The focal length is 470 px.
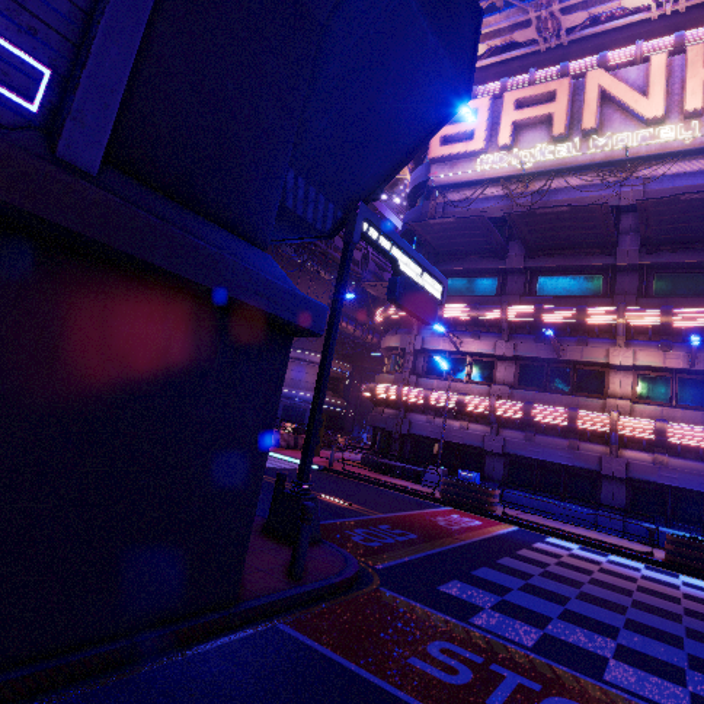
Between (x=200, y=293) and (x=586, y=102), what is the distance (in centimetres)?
2475

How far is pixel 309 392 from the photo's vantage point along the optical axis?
5409 centimetres

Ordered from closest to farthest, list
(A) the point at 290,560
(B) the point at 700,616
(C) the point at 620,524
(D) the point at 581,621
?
(A) the point at 290,560
(D) the point at 581,621
(B) the point at 700,616
(C) the point at 620,524

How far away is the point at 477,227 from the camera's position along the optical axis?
22.6m

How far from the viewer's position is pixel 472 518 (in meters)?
17.7

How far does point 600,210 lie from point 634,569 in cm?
1316

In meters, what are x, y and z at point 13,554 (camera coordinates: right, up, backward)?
(-2.74, -1.63, -3.82)

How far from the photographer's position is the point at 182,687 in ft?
14.6

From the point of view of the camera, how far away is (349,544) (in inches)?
416

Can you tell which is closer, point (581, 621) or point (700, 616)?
point (581, 621)

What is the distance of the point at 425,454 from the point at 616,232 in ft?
46.7

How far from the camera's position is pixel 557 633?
7.88m

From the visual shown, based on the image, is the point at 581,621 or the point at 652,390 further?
the point at 652,390

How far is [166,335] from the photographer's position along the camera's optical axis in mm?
4763

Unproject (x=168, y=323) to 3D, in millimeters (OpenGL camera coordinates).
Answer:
(-1917, 307, -4762)

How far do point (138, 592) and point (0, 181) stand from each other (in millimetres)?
3989

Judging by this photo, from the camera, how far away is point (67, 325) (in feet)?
13.0

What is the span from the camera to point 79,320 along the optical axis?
4030 mm

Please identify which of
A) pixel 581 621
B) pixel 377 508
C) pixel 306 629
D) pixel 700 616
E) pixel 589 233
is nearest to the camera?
pixel 306 629

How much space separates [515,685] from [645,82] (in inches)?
1025

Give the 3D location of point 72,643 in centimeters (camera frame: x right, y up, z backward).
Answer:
(-251, -259, -429)

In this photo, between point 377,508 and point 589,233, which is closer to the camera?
point 377,508

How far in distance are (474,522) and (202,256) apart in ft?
49.6
